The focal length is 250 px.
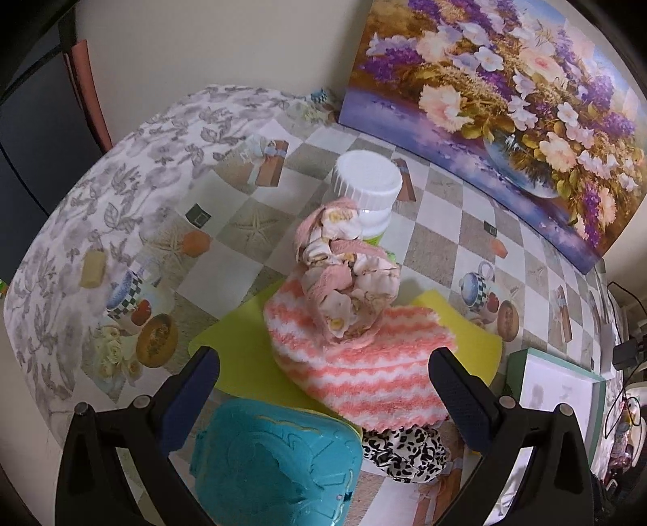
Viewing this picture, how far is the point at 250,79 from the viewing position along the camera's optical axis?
1.334 feet

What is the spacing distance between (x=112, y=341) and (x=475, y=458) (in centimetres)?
37.8

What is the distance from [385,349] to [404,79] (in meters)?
0.366

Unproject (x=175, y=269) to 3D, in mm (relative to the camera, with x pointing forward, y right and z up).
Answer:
(213, -144, 8)

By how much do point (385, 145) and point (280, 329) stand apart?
331 mm

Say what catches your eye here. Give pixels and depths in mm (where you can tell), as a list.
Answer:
- flower painting (497, 77)
- yellow-green cloth (247, 356): 193 mm
- pink-and-white zigzag fluffy cloth (364, 364): 147 mm
- white-capped bottle (368, 190): 152 mm
- pink floral bundled cloth (348, 279): 157 mm
- teal plastic box (275, 461): 92 mm

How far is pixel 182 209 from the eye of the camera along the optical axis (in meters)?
0.228

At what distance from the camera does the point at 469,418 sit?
0.066 metres

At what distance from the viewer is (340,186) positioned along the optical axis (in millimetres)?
160

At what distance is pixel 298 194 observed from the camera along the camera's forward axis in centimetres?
27.6

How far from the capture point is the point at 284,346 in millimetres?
165

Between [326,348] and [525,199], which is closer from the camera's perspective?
[326,348]

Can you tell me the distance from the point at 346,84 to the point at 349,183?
0.372m

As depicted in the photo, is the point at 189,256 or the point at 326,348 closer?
the point at 326,348

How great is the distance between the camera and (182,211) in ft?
0.746

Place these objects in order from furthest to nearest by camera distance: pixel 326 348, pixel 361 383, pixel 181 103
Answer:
pixel 181 103 > pixel 361 383 > pixel 326 348

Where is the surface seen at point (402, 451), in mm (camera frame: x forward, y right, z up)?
(138, 57, -122)

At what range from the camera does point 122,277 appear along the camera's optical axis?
207 millimetres
